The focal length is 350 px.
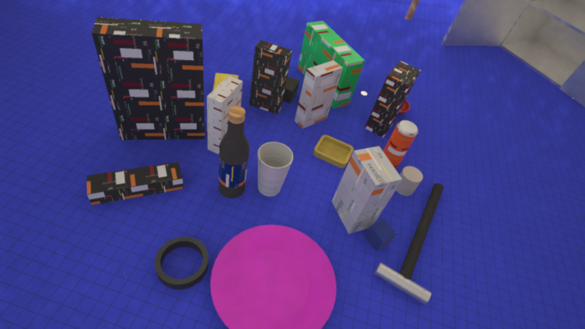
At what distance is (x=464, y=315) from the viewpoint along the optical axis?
70.4 centimetres

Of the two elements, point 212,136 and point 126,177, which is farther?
point 212,136

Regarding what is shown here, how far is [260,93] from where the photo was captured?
38.24 inches

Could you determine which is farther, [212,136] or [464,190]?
[464,190]

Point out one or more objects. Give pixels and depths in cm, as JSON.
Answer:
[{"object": "box", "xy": [269, 76], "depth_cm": 92.4}, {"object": "cup", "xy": [271, 174], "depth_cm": 74.1}]

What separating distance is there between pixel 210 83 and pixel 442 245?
30.05 inches

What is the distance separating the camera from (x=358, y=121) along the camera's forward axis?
1047mm

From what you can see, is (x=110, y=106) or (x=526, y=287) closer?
(x=526, y=287)

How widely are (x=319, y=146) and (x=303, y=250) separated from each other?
317 millimetres

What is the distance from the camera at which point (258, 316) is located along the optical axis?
2.072 feet

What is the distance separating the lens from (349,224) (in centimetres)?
77.1

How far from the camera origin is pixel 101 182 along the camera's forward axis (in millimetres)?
718

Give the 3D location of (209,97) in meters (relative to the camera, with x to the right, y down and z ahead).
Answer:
(-0.176, -0.142, 0.751)

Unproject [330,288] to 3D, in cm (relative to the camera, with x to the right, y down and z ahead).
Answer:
(7.2, 23.7, 67.6)

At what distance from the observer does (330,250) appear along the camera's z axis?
74.8 centimetres

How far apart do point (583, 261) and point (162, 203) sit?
98.9 cm

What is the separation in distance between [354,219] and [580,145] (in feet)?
3.053

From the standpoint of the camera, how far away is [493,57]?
147.2cm
